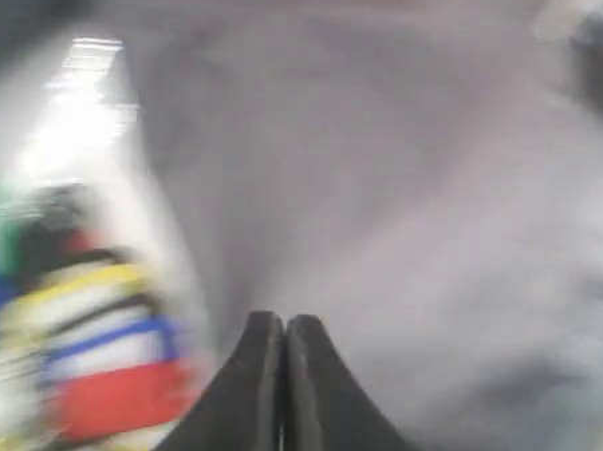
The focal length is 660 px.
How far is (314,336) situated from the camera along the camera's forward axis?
108 mm

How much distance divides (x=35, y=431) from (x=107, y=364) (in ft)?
0.102

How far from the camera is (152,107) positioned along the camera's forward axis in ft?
0.841

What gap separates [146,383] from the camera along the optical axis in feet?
0.768

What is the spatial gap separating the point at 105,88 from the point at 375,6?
0.117m

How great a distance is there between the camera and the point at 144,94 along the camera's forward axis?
257 millimetres

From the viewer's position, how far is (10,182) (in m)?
0.243

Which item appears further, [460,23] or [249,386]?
[460,23]

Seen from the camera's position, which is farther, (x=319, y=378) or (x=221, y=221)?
(x=221, y=221)

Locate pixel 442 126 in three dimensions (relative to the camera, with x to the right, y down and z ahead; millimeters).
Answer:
(57, -40, 268)

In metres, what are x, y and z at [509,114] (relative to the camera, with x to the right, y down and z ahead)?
(0.085, -0.046, 0.272)

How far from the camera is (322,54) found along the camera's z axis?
270 millimetres

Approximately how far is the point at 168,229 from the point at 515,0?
178 millimetres

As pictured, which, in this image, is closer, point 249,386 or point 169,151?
point 249,386

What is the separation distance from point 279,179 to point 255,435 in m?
0.179

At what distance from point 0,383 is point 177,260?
0.072 m

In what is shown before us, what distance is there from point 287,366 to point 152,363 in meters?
0.149

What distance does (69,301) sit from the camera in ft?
0.774

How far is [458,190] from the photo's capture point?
26.2 cm

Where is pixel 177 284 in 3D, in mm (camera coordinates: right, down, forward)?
(-45, 22, 243)

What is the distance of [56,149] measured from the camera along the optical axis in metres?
0.248
